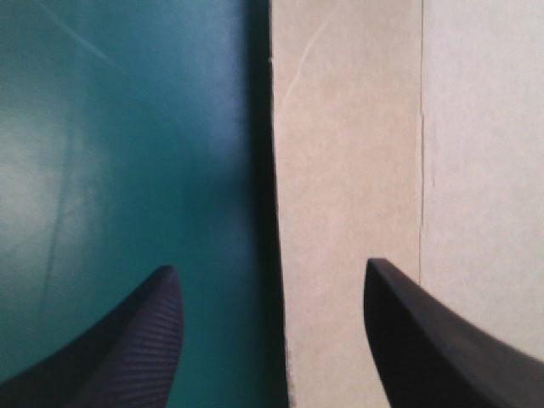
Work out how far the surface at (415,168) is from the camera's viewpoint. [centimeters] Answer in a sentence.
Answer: The depth of the surface at (415,168) is 22.6 cm.
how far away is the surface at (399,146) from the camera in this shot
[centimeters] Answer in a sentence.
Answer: The range from the camera to the surface at (399,146) is 22.3 cm.
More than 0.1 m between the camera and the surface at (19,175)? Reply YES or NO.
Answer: YES
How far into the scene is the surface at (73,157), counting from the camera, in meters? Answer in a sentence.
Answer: Seen from the camera, the surface at (73,157) lies at a depth of 0.198 m.
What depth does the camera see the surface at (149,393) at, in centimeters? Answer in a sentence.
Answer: In camera coordinates, the surface at (149,393) has a depth of 9.1 cm.
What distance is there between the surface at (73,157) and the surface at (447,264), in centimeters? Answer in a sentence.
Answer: The surface at (73,157) and the surface at (447,264) are 20.4 cm apart.
